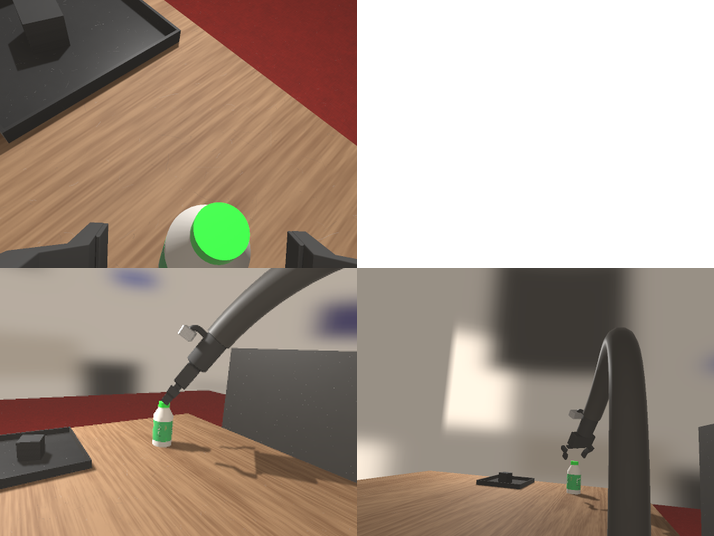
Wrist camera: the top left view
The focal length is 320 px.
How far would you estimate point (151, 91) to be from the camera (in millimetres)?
363

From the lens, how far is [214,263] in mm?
167

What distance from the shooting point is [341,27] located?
1746mm

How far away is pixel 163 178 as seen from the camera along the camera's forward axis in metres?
0.308

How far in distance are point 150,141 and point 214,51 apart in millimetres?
156

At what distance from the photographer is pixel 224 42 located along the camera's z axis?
5.184 ft

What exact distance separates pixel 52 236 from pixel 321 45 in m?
1.706

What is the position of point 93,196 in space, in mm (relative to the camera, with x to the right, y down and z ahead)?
(-78, 57, 291)

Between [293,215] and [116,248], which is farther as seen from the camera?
[293,215]

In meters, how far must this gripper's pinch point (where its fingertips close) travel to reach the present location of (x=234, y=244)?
0.028

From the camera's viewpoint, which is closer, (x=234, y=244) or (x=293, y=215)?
(x=234, y=244)

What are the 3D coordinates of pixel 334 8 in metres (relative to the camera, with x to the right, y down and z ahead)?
(0.892, -0.717, 1.832)

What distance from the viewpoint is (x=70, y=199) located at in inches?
11.29

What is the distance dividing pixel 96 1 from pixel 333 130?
341 mm

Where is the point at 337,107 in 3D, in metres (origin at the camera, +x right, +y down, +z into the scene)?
(0.714, -0.117, 1.433)

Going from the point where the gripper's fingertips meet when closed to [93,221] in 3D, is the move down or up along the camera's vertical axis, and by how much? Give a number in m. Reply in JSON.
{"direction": "down", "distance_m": 0.024}

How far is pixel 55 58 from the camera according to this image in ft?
1.208

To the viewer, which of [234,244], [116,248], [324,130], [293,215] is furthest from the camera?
[324,130]

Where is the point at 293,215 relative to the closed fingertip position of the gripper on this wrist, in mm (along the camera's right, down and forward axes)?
(101, 25, 158)

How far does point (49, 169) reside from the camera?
0.983ft

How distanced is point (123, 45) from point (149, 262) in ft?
0.832

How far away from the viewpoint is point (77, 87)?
13.02 inches

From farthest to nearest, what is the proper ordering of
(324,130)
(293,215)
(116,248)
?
(324,130), (293,215), (116,248)

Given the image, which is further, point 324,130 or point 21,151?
point 324,130

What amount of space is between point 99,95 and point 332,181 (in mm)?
261

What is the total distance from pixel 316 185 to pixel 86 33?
316 millimetres

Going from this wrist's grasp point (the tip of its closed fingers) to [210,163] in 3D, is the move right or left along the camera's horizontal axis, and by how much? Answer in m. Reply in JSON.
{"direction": "right", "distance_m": 0.024}
